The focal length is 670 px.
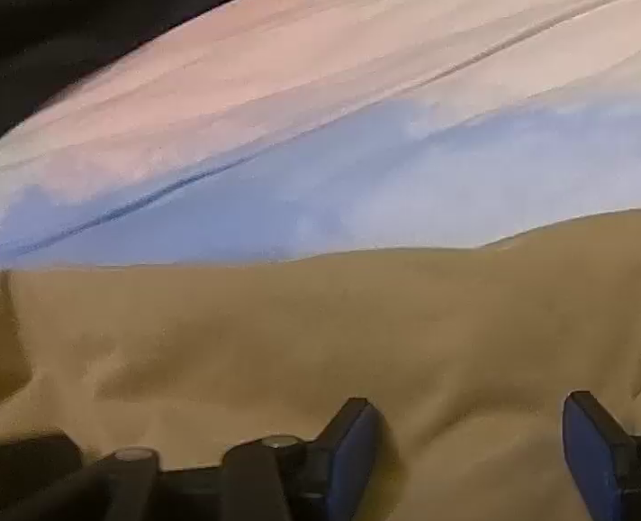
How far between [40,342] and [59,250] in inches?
5.39

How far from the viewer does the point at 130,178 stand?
368mm

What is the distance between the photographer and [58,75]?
1.616ft

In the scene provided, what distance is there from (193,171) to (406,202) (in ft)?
0.441

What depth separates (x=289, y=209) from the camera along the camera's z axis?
0.932 ft

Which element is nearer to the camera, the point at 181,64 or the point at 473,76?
the point at 473,76

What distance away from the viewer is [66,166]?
41.7 cm

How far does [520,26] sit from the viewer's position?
347mm

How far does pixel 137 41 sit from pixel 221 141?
0.209m

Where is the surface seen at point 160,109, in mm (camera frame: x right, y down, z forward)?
(-109, -98, 428)

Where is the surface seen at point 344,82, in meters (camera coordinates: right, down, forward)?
(0.011, -0.099, 0.365)

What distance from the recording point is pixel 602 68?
28.1cm

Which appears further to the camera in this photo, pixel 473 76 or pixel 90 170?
pixel 90 170

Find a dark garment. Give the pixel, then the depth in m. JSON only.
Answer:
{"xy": [6, 3], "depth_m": 0.450}

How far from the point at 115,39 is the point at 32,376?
37.4 centimetres

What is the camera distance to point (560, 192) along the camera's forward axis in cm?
23.0

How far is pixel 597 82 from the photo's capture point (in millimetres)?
274
